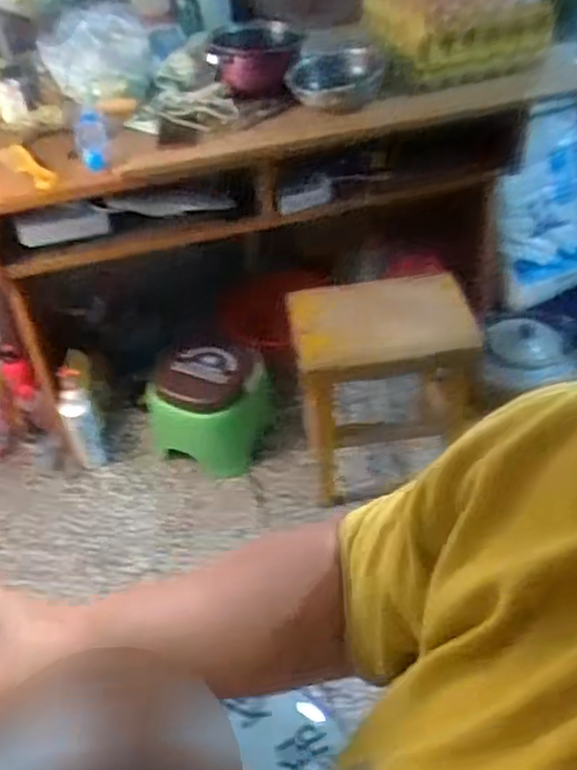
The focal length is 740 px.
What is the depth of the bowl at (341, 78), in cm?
158.3
